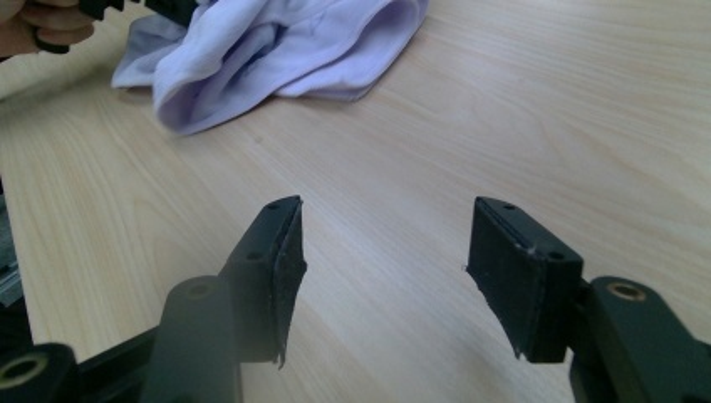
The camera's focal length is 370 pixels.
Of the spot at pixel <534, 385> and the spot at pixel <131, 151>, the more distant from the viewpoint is the spot at pixel <131, 151>.
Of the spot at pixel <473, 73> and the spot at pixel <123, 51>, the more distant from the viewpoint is the spot at pixel <123, 51>.
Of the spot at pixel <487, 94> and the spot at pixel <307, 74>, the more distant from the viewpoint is the spot at pixel <307, 74>.
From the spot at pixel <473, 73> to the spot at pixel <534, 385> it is 18 centimetres.
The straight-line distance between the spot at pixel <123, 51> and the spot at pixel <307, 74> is 25 centimetres.
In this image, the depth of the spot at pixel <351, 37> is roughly 26 centimetres.
